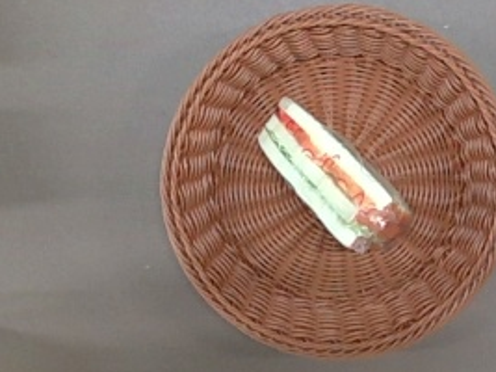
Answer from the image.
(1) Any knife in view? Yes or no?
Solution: no
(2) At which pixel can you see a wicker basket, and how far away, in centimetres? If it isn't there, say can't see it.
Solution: (218,246), 59 centimetres
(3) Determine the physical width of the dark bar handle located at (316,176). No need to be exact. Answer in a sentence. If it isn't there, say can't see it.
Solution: can't see it
